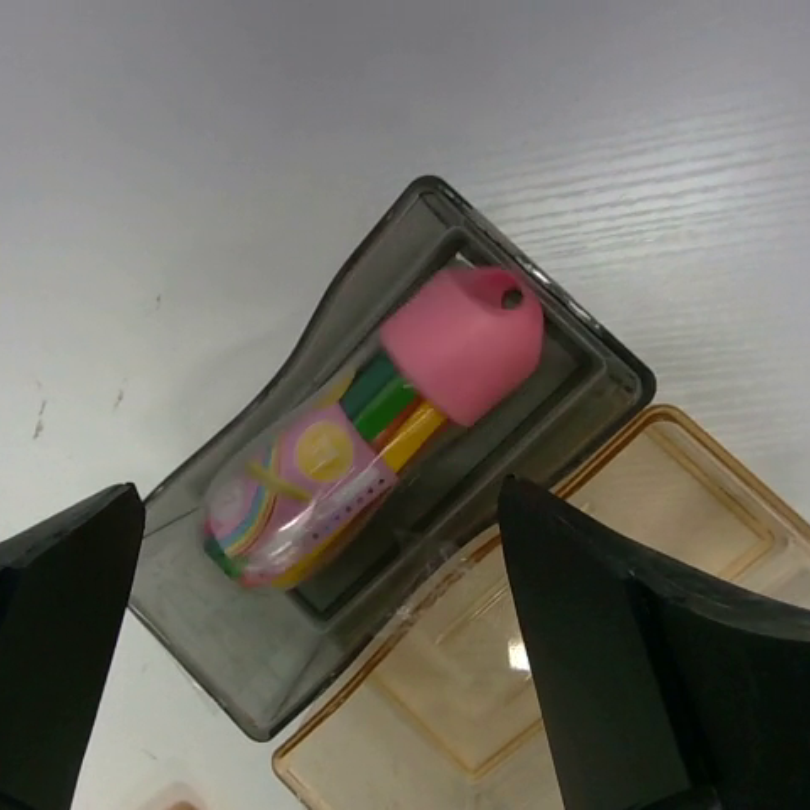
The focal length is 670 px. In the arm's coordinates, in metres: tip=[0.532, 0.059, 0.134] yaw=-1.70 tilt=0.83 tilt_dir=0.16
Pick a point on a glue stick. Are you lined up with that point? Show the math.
Glue stick: at (373, 431)
Spot straight below the gripper: (376, 460)
Offset right in the image ≈ 0.000 m
Offset up in the image ≈ 0.009 m
Image right, in the arm's axes = (cos(yaw), sin(yaw)) = (cos(-1.70), sin(-1.70)) = (-0.129, -0.992)
Image up, in the arm's axes = (-sin(yaw), cos(yaw)) = (0.992, -0.129)
Move = offset right × image right + offset up × image up = 0.000 × (-0.129, -0.992) + 0.009 × (0.992, -0.129) = (0.009, -0.001) m
Goal = tip + move = (0.532, 0.059) + (0.009, -0.001) = (0.541, 0.058) m
Distance to move = √(0.009² + (-0.001)²) = 0.009 m
Lined up (within 0.02 m)? 0.009 < 0.02, so yes
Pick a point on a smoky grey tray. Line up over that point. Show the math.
Smoky grey tray: at (230, 667)
Spot straight below the gripper: (376, 460)
Offset right in the image ≈ -0.045 m
Offset up in the image ≈ -0.065 m
Image right, in the arm's axes = (cos(yaw), sin(yaw)) = (cos(-1.70), sin(-1.70)) = (-0.129, -0.992)
Image up, in the arm's axes = (-sin(yaw), cos(yaw)) = (0.992, -0.129)
Move = offset right × image right + offset up × image up = -0.045 × (-0.129, -0.992) + (-0.065) × (0.992, -0.129) = (-0.059, 0.053) m
Goal = tip + move = (0.532, 0.059) + (-0.059, 0.053) = (0.473, 0.112) m
Distance to move = √((-0.059)² + 0.053²) = 0.079 m
Lined up to begin with (within 0.02 m)? 0.079 ≥ 0.02, so no
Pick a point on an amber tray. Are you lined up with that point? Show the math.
Amber tray: at (711, 527)
Spot straight below the gripper: (376, 460)
Offset right in the image ≈ 0.099 m
Offset up in the image ≈ -0.024 m
Image right, in the arm's axes = (cos(yaw), sin(yaw)) = (cos(-1.70), sin(-1.70)) = (-0.129, -0.992)
Image up, in the arm's axes = (-sin(yaw), cos(yaw)) = (0.992, -0.129)
Move = offset right × image right + offset up × image up = 0.099 × (-0.129, -0.992) + (-0.024) × (0.992, -0.129) = (-0.037, -0.095) m
Goal = tip + move = (0.532, 0.059) + (-0.037, -0.095) = (0.495, -0.036) m
Distance to move = √((-0.037)² + (-0.095)²) = 0.102 m
Lined up (within 0.02 m)? 0.102 ≥ 0.02, so no
